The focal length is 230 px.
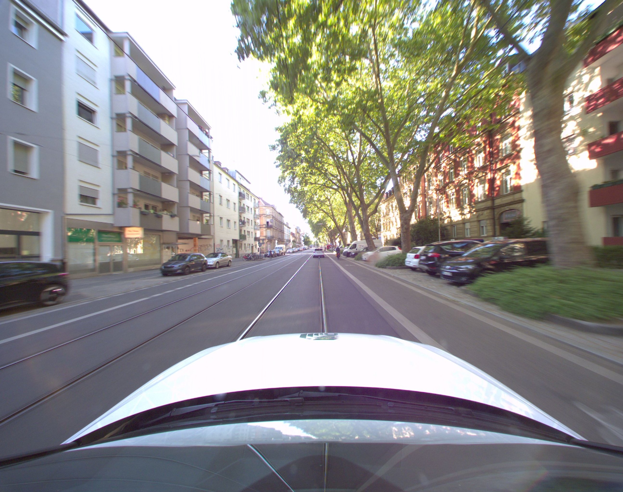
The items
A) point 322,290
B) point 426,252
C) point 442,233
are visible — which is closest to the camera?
point 322,290

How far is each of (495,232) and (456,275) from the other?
18588 millimetres

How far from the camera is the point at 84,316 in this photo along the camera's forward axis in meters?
5.92

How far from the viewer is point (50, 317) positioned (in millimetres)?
6067

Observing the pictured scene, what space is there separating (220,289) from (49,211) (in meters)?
12.3

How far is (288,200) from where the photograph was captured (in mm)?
46568

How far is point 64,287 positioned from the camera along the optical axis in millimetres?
8215

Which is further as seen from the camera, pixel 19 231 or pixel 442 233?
pixel 442 233

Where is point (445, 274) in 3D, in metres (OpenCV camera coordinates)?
(4.86, 1.10, 8.76)

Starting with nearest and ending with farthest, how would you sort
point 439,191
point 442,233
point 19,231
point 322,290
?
1. point 322,290
2. point 19,231
3. point 442,233
4. point 439,191

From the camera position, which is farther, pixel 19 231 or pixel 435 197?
pixel 435 197

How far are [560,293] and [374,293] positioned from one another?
427 cm

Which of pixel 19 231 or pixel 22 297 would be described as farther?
pixel 19 231

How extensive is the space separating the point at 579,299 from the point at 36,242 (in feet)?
74.3

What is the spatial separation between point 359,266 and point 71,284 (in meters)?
16.1

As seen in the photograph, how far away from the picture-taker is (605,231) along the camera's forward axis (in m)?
13.8

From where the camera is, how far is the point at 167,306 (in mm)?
6519

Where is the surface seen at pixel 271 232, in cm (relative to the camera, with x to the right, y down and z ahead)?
(-1433, -393, 7576)

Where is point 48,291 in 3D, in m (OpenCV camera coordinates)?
(-8.75, 1.52, 7.62)

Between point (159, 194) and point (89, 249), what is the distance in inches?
263

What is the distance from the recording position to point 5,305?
6.62m

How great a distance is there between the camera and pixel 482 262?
7.97 m

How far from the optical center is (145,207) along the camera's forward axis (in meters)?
22.2
